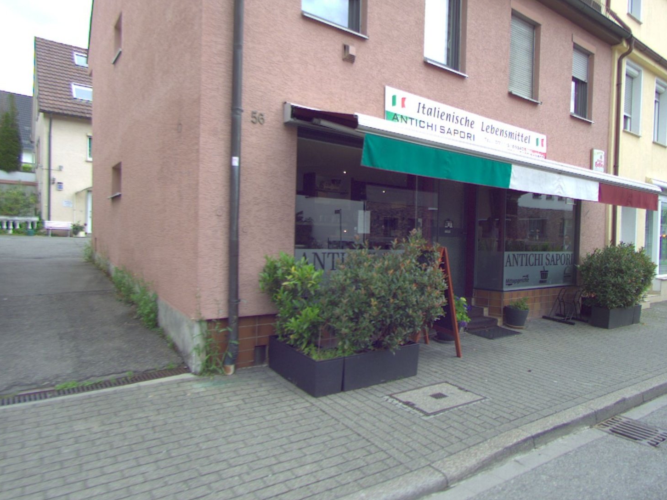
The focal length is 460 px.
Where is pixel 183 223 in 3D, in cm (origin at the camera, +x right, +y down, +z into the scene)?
(-164, -28, 502)

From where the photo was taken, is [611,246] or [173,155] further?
[611,246]

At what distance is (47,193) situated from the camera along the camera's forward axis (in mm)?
23936

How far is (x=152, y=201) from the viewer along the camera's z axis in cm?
610

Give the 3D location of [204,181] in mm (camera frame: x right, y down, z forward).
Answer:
(-1283, -655, 4570)

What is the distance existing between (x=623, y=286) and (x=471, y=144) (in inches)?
188

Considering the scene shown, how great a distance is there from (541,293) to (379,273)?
529cm

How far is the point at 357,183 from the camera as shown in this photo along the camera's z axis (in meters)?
10.6

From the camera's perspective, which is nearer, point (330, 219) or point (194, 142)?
point (194, 142)

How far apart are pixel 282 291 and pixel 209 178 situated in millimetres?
1314

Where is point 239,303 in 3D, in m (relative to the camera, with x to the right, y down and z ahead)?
(-0.97, 0.53, 4.72)

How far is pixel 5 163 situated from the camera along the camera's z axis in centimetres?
2866

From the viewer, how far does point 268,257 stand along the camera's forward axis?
4989 mm

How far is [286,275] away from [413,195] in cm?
317

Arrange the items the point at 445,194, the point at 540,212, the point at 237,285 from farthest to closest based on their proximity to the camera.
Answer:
1. the point at 540,212
2. the point at 445,194
3. the point at 237,285

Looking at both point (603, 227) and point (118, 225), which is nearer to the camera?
point (118, 225)

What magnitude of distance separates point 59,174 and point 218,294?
23881 millimetres

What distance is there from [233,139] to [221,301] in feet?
5.24

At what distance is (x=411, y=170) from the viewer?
4.47m

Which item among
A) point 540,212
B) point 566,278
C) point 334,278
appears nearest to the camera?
point 334,278

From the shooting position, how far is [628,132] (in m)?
9.99

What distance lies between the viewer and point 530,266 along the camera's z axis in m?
9.90

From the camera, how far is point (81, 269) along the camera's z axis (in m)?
9.50
